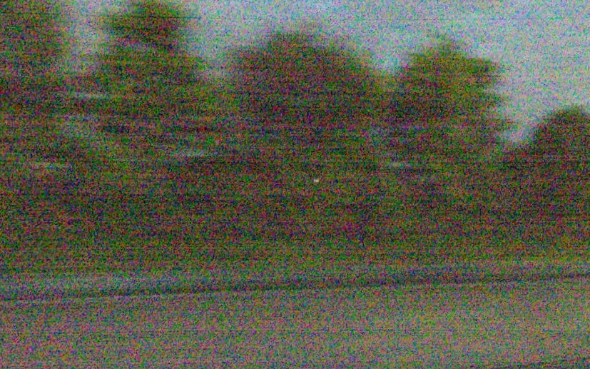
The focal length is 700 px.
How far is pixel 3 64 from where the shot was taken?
25.4 m

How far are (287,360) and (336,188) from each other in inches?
1036

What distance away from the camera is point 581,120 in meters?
38.0

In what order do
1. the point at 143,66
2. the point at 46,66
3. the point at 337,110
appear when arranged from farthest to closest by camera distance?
the point at 337,110, the point at 143,66, the point at 46,66

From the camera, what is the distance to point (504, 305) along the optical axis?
22.7ft

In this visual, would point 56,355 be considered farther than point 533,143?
No

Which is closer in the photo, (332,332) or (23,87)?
(332,332)

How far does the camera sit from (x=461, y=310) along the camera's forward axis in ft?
22.0

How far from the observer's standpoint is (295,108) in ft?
99.8

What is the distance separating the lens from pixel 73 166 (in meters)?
28.9

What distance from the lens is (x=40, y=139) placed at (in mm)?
28058

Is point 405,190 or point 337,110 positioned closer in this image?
point 337,110

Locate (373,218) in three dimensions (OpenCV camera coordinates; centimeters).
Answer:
(389, 156, 3426)

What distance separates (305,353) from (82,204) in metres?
24.1

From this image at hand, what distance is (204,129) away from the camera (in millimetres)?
32659

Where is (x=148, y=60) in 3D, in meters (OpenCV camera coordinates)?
(-5.75, -4.73, 29.39)

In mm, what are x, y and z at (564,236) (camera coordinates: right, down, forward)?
(15396, 2812, 38467)

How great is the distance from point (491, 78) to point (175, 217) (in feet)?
57.3

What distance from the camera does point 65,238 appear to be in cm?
2853

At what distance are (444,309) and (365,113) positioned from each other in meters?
26.2

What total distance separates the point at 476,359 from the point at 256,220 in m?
25.2

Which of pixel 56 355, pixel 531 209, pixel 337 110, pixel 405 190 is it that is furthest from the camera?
pixel 531 209

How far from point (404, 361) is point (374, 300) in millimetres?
614
